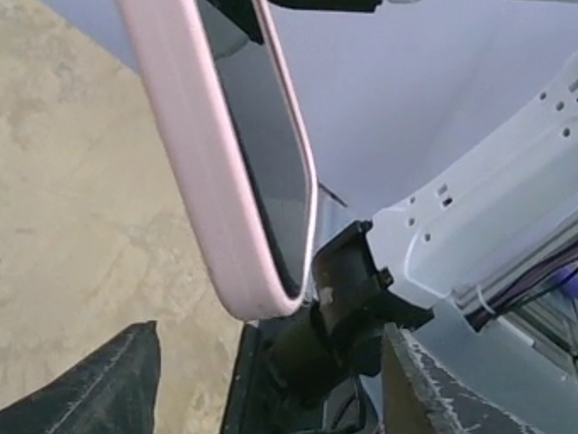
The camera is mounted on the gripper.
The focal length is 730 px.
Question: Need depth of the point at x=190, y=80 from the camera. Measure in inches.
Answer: 4.4in

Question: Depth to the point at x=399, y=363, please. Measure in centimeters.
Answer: 12.1cm

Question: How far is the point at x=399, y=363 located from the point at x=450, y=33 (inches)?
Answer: 25.9in

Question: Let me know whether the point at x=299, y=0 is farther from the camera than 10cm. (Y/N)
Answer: Y

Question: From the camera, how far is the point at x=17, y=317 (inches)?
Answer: 18.6in

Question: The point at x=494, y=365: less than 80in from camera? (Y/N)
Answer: Y

